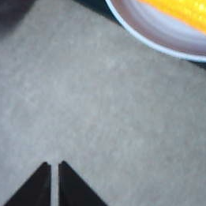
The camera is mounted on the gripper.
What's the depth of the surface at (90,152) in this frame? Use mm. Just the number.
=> 311
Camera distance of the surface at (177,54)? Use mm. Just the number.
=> 286
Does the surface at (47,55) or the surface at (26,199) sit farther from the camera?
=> surface at (47,55)
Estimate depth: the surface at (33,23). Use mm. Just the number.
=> 346
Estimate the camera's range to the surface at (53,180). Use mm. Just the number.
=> 109
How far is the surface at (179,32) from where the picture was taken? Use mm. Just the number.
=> 310
